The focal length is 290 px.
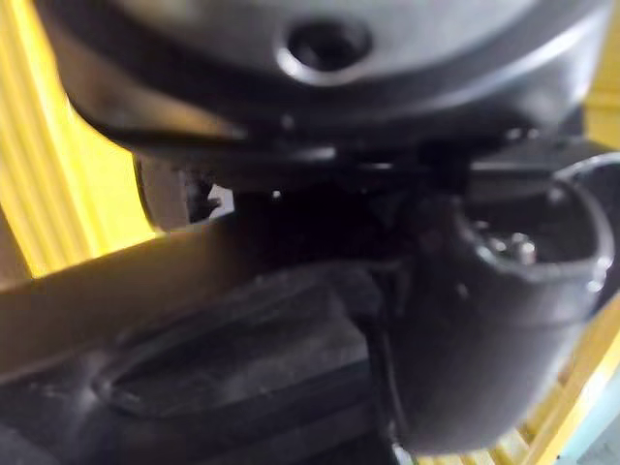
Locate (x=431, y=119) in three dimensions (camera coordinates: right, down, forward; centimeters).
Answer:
(1.8, -2.1, 4.7)

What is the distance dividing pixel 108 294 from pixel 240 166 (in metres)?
0.043

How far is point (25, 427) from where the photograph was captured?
2.22 inches

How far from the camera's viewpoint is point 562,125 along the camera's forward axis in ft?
0.182

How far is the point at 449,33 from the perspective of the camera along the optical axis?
0.041 meters

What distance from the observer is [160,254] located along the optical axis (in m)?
0.071

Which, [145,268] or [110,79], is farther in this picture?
[145,268]

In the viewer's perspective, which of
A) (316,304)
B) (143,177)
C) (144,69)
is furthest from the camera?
(143,177)

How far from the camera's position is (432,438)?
66mm

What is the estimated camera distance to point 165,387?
6.4 cm

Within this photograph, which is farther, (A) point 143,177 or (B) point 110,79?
(A) point 143,177

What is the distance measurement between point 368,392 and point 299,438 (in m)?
0.020

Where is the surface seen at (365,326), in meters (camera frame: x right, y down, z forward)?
(0.010, 0.018, 0.065)

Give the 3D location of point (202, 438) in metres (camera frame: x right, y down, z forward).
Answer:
(-0.029, 0.045, 0.069)

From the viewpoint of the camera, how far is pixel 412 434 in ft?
0.222

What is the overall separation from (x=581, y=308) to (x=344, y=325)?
43mm

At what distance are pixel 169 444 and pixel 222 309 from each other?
37 millimetres

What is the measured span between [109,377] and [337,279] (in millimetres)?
52

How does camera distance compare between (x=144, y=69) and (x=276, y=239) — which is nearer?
(x=144, y=69)

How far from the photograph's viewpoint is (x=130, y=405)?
2.50 inches

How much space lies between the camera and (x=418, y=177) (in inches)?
2.15

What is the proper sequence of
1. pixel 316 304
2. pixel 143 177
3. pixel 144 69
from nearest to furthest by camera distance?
1. pixel 144 69
2. pixel 316 304
3. pixel 143 177
